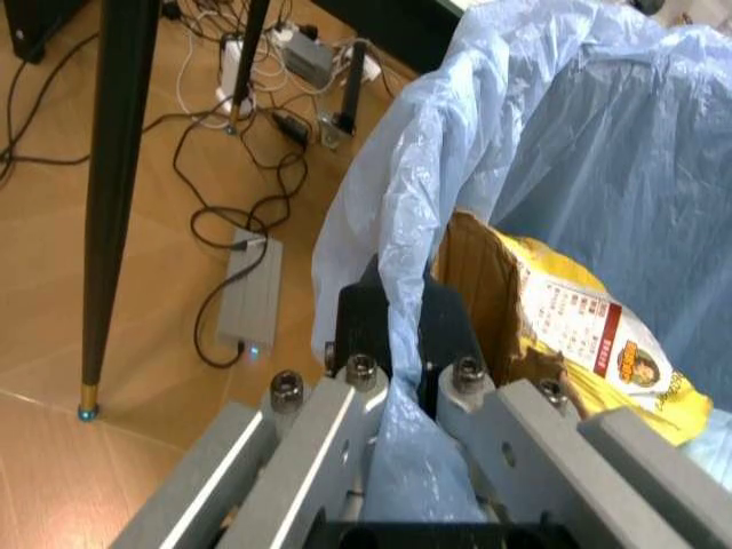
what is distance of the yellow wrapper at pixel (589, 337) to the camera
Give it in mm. The yellow wrapper at pixel (589, 337) sits 145 mm from the camera.
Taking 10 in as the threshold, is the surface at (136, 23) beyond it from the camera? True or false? True.
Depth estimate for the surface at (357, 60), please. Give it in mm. Seen from the camera, the surface at (357, 60) lies at a depth of 1512 mm.
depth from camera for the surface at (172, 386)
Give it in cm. Seen from the camera, the surface at (172, 386) lies at a depth of 79.8 cm.
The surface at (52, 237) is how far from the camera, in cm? The camera is separated from the surface at (52, 237) by 83.4 cm.
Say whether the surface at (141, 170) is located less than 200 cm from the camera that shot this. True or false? True.
